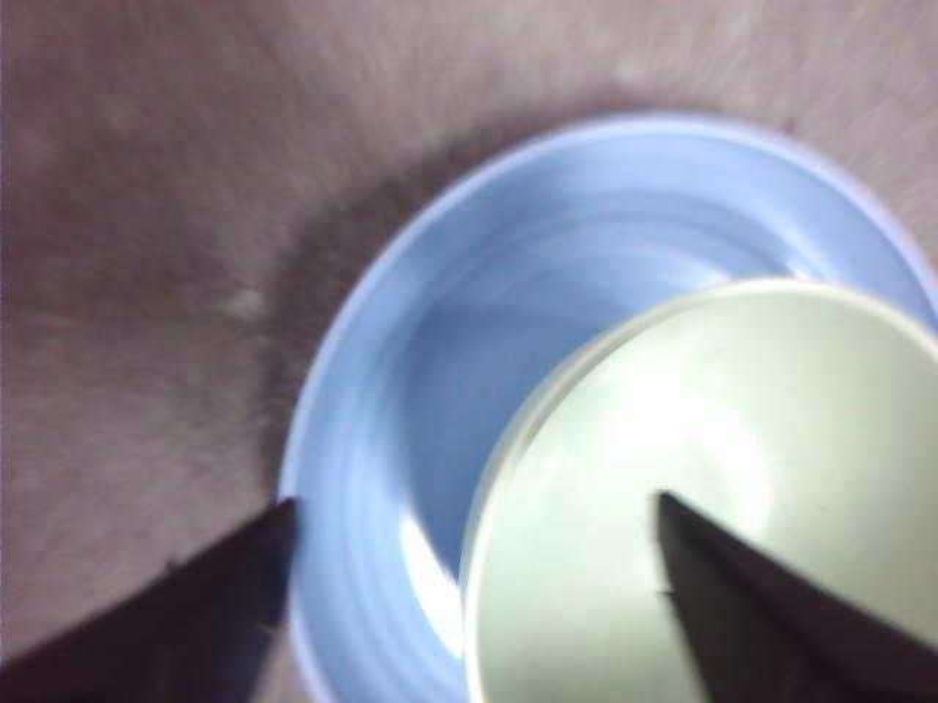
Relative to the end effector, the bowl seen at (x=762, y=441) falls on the right.
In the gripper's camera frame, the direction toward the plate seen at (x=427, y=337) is up.
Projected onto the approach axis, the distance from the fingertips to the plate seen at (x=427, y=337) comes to 5.9 centimetres.
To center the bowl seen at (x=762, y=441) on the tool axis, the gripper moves 8.1 centimetres right and 2.2 centimetres down.
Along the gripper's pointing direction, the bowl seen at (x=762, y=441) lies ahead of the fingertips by 6.8 centimetres.
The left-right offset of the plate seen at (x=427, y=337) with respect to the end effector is 1.5 centimetres left.
